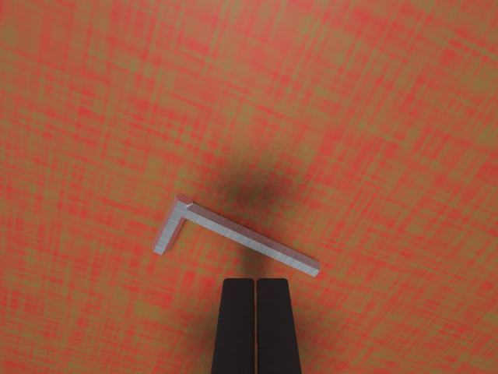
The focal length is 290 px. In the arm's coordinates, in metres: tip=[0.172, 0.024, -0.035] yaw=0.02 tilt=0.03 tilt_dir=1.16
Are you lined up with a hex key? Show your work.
Hex key: pixel (229, 229)
Spot straight below the gripper: (253, 210)
Gap right in the picture ≈ -0.011 m
Gap up in the picture ≈ -0.006 m
Picture right, in the arm's axes = (cos(yaw), sin(yaw)) = (cos(0.02), sin(0.02)) = (1.000, 0.020)
Picture up, in the arm's axes = (-sin(yaw), cos(yaw)) = (-0.020, 1.000)
Move = gap right · picture right + gap up · picture up = -0.011 · (1.000, 0.020) + (-0.006) · (-0.020, 1.000) = (-0.011, -0.006) m
Target = tip + move = (0.172, 0.024) + (-0.011, -0.006) = (0.161, 0.018) m
Distance to move = √((-0.011)² + (-0.006)²) = 0.013 m
Lined up (within 0.02 m)? 0.013 < 0.02, so yes
